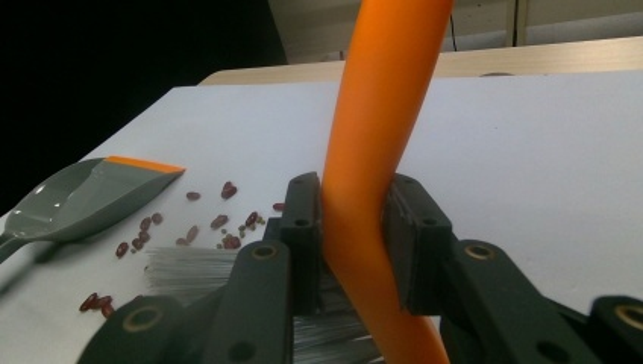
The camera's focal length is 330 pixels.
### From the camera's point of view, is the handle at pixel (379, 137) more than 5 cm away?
yes

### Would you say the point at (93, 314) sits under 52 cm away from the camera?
yes

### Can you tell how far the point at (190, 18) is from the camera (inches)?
39.8

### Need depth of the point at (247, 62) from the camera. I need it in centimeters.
122.0

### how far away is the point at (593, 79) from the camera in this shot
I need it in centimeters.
27.5

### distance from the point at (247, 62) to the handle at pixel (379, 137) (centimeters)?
125.3

